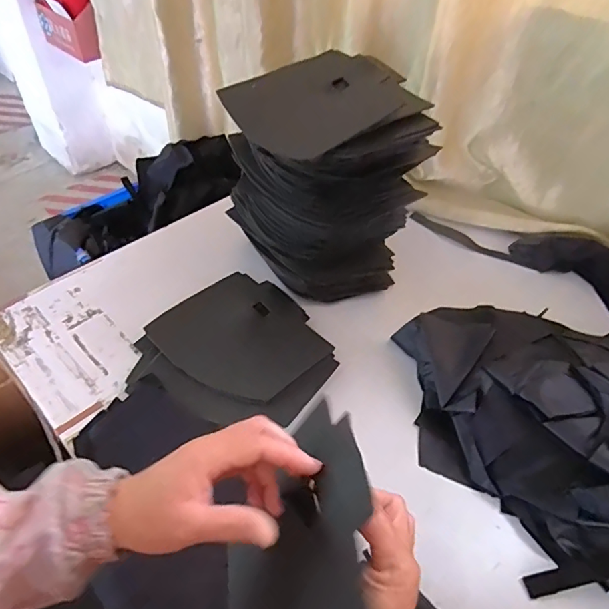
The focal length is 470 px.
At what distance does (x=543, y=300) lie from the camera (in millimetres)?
781

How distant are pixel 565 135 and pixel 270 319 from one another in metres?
0.601

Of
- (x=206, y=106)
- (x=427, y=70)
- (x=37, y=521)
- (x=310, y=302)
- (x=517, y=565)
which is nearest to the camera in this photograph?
(x=37, y=521)

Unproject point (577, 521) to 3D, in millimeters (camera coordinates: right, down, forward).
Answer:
(296, 234, 513)

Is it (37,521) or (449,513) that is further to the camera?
(449,513)

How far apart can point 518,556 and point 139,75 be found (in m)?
1.787

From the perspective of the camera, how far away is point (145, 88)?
1.727m

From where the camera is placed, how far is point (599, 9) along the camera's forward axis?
719mm

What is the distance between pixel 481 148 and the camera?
0.910m

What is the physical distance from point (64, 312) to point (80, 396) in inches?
6.52

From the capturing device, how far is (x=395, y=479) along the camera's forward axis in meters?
0.565

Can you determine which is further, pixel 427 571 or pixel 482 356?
pixel 482 356

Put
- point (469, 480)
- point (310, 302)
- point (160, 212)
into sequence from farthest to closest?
point (160, 212)
point (310, 302)
point (469, 480)

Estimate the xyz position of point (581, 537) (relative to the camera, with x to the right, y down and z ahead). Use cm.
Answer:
(29.6, 24.9, 50.6)

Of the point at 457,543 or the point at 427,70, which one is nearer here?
the point at 457,543

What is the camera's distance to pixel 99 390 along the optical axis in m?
0.641

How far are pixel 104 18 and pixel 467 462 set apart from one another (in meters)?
1.702

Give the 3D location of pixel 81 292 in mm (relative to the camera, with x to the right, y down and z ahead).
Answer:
(-360, -20, 765)

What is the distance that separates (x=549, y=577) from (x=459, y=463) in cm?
14.2

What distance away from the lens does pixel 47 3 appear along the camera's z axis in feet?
5.335

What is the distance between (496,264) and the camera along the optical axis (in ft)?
2.775

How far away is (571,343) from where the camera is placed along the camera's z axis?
61.4cm

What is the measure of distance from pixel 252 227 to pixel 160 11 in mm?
914
